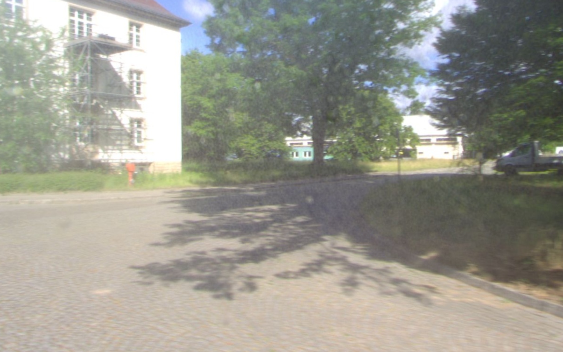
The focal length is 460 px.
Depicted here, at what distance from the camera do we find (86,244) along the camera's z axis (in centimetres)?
808

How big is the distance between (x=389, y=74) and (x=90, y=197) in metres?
22.9

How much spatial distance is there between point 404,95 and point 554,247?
108ft

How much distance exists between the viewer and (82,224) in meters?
10.4

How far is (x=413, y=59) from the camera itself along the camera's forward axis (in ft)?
110

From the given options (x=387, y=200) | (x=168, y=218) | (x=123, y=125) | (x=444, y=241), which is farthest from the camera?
(x=123, y=125)

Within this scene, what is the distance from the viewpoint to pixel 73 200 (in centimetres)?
1763

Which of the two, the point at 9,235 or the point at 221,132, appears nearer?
the point at 9,235

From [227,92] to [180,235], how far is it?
18.9 meters

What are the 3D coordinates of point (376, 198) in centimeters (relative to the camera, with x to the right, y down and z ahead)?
(287, 66, 1380)

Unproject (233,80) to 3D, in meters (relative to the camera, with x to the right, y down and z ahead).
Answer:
(-2.88, -5.51, 27.36)

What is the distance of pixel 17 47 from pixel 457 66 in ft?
64.8

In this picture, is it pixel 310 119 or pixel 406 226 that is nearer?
pixel 406 226

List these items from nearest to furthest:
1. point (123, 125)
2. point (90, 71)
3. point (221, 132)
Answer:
point (90, 71) < point (123, 125) < point (221, 132)

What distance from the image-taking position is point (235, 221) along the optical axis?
35.8ft

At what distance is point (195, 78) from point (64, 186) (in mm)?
11578

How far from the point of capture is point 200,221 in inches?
425

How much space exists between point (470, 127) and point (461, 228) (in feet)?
48.5

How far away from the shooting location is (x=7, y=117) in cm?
2445

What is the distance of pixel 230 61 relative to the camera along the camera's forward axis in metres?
28.0

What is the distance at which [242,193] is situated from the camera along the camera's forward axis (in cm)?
1779

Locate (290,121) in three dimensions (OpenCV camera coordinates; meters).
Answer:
(0.71, -4.10, 35.54)

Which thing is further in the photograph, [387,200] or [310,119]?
[310,119]
